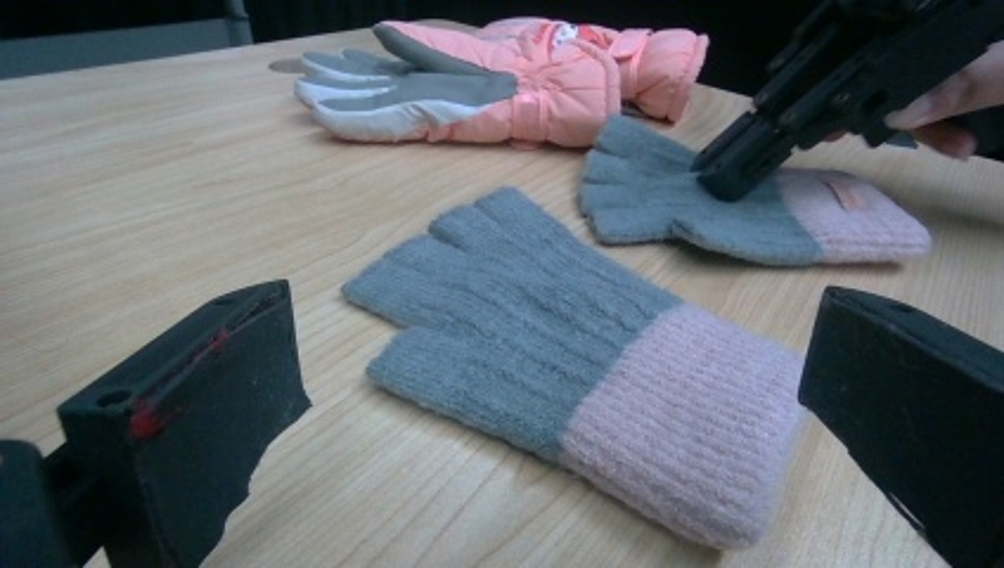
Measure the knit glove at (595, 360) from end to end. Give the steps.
Physical span: about 15.3 cm
Opposite edges: (384, 255), (786, 456)
Span in pixels = sqrt((786 - 384)^2 + (456 - 255)^2) = 449 px
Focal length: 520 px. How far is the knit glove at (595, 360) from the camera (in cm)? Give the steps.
Depth = focal length * physical span / span in pixels = 520 * 15.3 / 449 = 17.7 cm
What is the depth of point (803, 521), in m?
0.138
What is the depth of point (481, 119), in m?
0.307
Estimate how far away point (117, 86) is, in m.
0.375
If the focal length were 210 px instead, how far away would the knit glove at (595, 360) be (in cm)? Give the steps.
Depth = focal length * physical span / span in pixels = 210 * 15.3 / 449 = 7.2 cm
